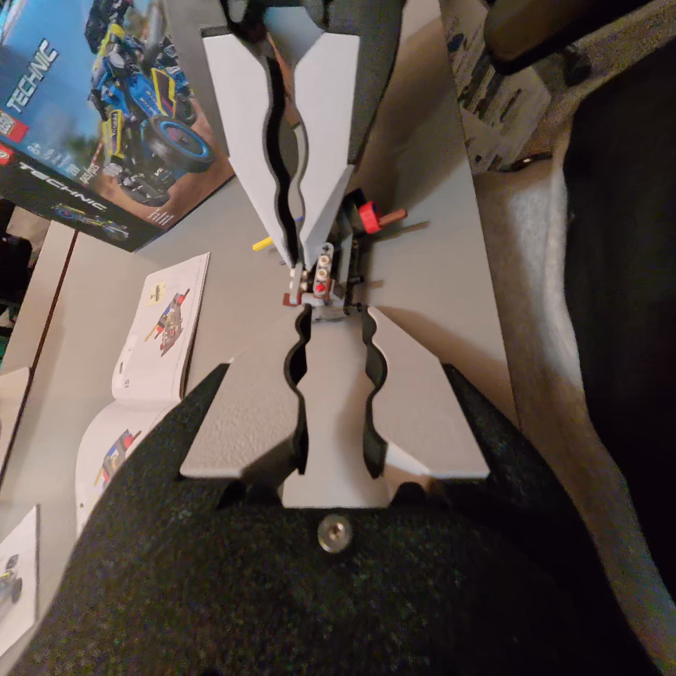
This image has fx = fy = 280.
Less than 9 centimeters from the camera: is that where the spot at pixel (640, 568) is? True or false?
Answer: False
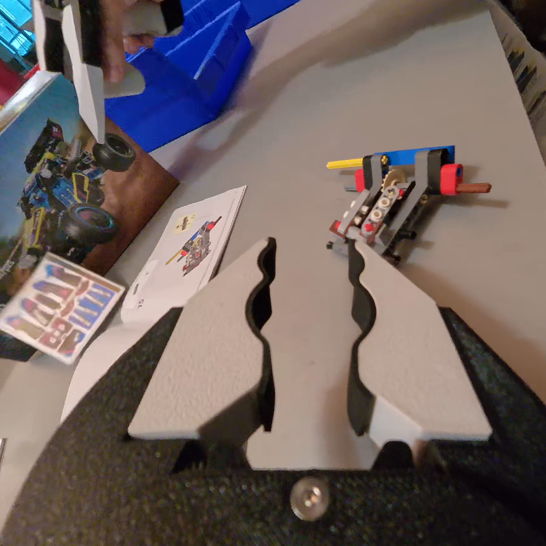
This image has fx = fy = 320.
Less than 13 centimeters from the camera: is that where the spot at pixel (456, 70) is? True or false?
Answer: False
